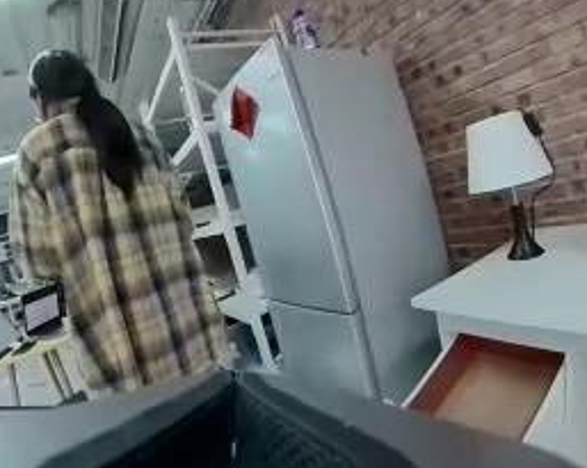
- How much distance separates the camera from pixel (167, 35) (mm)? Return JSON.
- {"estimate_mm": 2244}
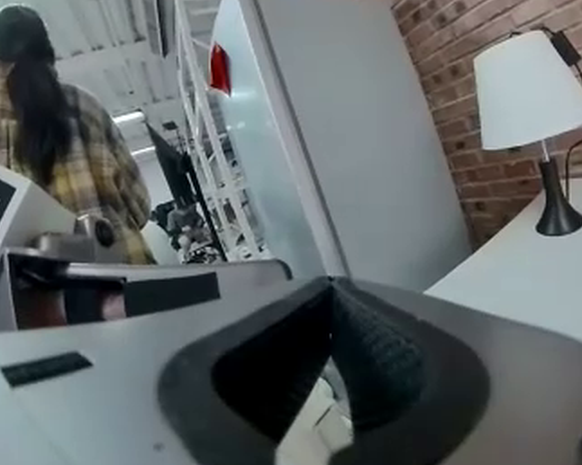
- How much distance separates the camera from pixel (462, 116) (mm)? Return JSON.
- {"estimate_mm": 707}
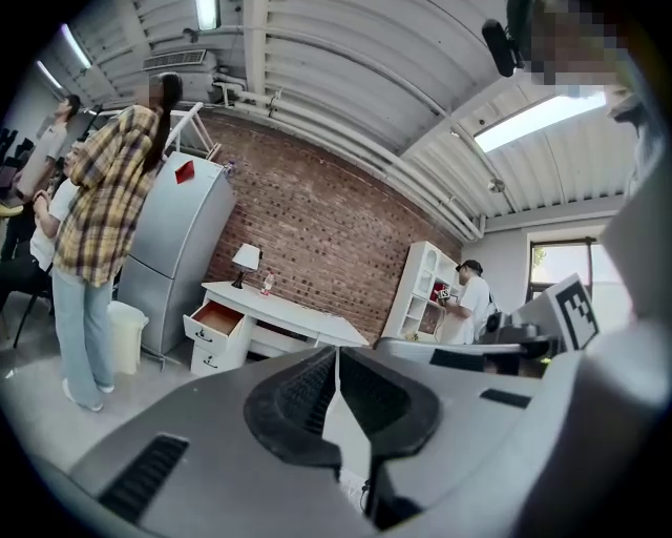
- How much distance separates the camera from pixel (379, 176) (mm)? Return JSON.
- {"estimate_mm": 1825}
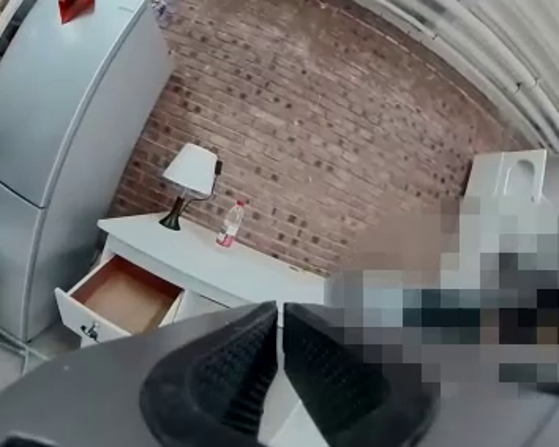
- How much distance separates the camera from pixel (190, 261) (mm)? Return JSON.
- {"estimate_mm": 744}
